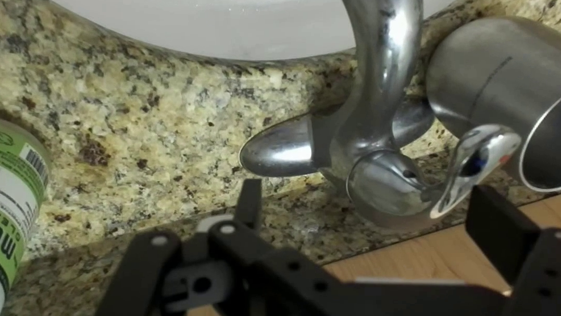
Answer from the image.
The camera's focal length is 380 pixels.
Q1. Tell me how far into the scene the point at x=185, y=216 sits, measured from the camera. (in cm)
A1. 31.7 centimetres

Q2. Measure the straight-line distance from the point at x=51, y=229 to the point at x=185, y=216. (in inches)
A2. 3.8 inches

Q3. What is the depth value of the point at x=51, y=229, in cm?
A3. 29.1 centimetres

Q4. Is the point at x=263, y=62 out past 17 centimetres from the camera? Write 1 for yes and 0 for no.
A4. 1

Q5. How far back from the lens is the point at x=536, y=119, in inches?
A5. 7.5 inches

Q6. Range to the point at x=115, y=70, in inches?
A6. 9.3 inches

